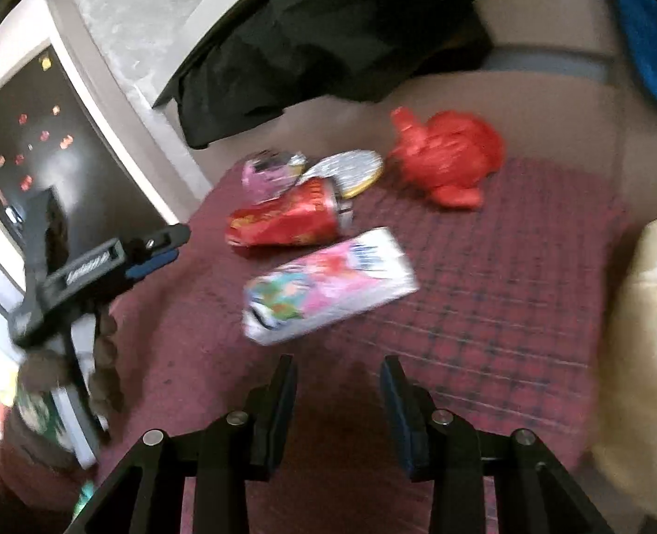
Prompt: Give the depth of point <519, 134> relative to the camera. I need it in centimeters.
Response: 21.3 cm

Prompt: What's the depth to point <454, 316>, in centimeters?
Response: 15.6 cm

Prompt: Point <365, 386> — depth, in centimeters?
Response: 14.9 cm

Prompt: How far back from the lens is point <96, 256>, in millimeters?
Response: 149 mm

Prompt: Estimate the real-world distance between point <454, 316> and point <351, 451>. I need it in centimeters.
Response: 9.7 cm

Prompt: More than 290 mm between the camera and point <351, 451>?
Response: no

